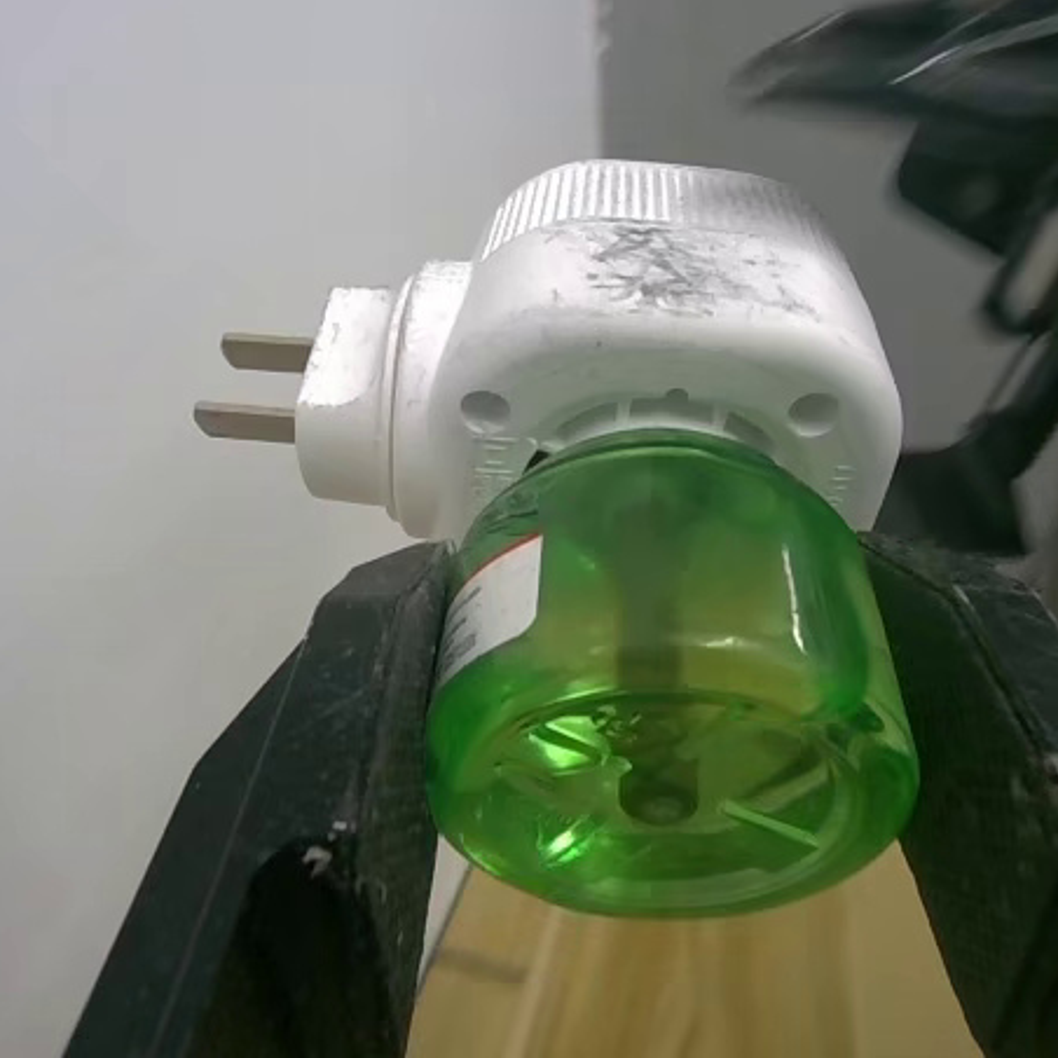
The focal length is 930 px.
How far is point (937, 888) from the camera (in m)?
0.073
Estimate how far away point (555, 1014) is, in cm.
39.6
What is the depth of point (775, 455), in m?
0.097
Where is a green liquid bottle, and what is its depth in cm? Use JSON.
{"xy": [672, 731], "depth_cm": 7.1}
